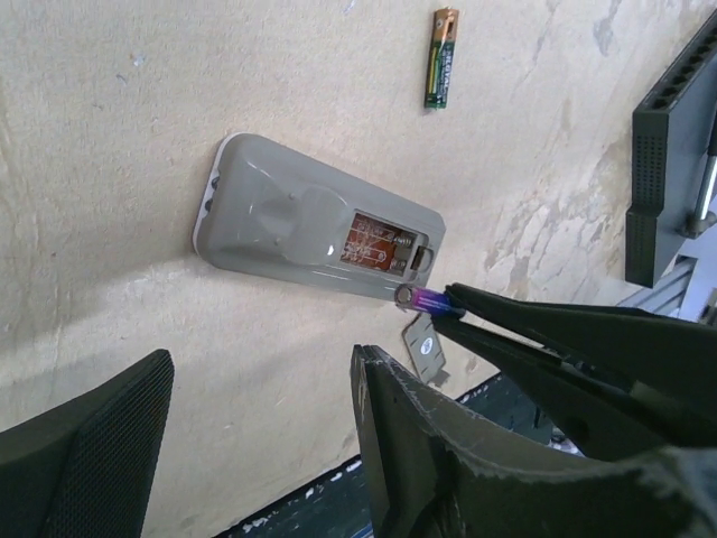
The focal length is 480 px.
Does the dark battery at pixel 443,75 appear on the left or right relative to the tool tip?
right

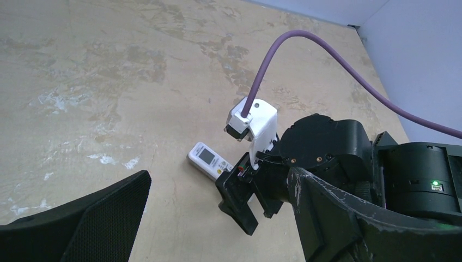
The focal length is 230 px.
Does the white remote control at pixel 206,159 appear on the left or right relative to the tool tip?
left

